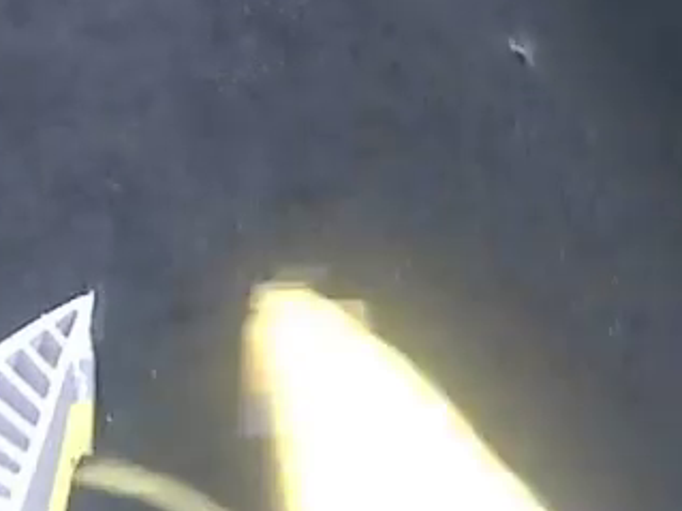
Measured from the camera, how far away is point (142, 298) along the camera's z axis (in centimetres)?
20.9

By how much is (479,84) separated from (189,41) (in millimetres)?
85

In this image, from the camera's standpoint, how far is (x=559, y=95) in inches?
11.20

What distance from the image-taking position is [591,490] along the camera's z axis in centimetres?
25.3

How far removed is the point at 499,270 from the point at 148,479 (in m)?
0.107

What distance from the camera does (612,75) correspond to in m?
0.297

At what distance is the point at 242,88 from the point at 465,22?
0.075m

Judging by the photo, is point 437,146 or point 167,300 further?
point 437,146

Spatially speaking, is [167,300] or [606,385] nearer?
[167,300]

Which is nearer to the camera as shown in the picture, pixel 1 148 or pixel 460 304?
pixel 1 148

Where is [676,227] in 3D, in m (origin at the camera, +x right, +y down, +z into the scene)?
(0.094, -0.008, 0.292)

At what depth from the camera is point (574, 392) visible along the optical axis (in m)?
0.259

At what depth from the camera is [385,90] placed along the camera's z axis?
10.06 inches

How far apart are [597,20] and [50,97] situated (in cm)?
17.2

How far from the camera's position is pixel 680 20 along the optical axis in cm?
31.8

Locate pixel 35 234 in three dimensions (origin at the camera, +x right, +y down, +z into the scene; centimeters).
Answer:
(-6.5, -0.4, 20.1)

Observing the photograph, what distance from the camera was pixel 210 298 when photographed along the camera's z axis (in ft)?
0.714

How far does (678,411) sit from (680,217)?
0.056 meters

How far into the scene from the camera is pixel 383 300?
0.785ft

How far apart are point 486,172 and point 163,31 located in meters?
0.094

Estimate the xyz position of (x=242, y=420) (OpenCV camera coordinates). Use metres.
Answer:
(-0.021, 0.036, 0.214)
